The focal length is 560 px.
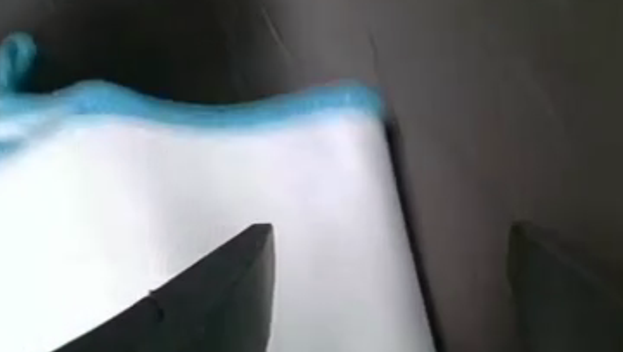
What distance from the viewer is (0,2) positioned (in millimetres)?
207

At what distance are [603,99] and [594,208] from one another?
1.04 inches

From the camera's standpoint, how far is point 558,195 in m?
0.13

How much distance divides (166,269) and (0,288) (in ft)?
0.19

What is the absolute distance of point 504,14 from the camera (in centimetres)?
14.2

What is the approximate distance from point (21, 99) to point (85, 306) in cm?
7.3

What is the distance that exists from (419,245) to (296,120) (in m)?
0.05

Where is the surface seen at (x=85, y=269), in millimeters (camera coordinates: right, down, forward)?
(-66, 27, 169)

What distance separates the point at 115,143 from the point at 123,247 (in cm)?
3.3

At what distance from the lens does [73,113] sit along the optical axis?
0.18 m

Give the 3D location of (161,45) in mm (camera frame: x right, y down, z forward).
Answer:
(-47, -41, 178)

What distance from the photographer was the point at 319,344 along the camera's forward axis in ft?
0.46

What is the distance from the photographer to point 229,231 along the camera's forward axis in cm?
15.6

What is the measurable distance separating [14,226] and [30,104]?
3.9cm

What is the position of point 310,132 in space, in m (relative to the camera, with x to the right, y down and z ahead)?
(0.000, -0.012, 0.153)

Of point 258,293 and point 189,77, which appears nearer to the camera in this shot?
point 258,293

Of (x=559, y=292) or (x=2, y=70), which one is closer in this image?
(x=559, y=292)

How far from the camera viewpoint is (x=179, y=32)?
17.7 centimetres

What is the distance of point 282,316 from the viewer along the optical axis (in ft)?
0.48

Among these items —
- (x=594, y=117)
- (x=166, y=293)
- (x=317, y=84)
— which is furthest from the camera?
(x=317, y=84)

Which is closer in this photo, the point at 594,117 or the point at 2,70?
the point at 594,117

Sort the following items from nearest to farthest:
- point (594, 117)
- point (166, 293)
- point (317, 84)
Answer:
point (166, 293) < point (594, 117) < point (317, 84)

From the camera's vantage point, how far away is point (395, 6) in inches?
6.02
